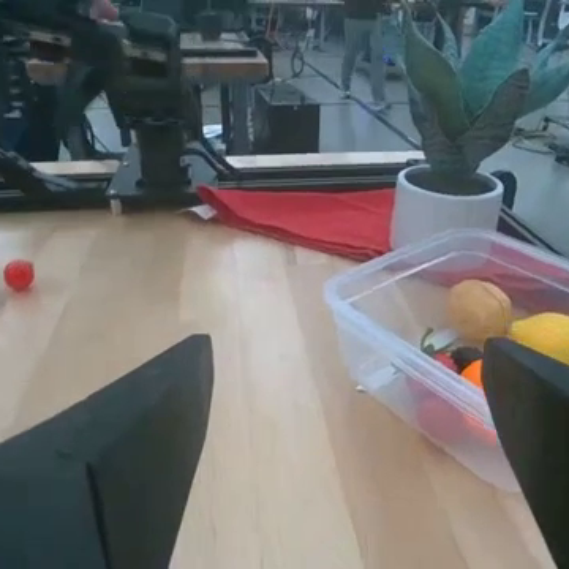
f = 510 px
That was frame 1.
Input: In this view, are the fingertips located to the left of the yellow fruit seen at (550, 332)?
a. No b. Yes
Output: b. Yes
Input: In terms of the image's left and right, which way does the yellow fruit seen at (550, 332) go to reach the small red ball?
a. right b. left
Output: b. left
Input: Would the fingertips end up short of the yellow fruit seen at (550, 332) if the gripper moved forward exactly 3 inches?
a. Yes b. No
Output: a. Yes
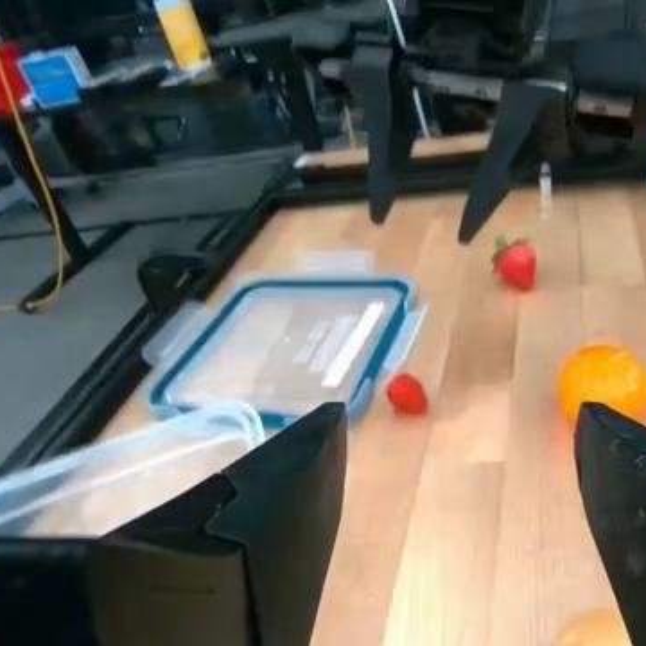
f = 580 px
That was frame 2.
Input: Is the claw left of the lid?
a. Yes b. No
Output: b. No
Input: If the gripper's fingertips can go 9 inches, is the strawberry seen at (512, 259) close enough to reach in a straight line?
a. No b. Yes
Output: a. No
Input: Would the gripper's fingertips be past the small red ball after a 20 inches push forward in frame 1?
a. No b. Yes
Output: b. Yes
